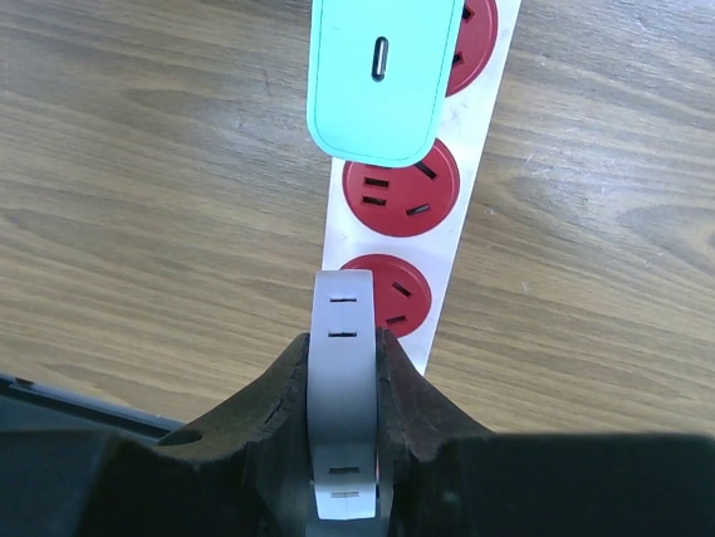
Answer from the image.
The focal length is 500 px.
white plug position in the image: x=342, y=414
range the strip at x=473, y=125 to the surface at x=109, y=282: 7.1 inches
